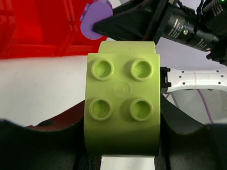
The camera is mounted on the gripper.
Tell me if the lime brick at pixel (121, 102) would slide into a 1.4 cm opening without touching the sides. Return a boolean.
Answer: False
